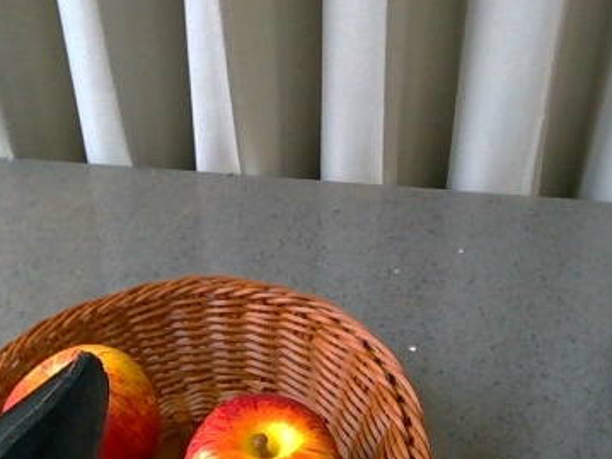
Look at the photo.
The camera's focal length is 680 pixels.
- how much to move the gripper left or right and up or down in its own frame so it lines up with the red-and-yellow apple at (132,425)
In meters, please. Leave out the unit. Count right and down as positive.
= (-0.095, 0.170)
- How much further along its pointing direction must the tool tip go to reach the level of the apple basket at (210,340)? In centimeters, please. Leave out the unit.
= 25.1
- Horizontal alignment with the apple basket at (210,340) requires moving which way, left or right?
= left
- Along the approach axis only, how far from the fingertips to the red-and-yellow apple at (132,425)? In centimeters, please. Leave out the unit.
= 15.6
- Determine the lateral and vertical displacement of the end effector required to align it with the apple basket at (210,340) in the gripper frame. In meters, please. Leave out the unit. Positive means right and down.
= (-0.072, 0.195)
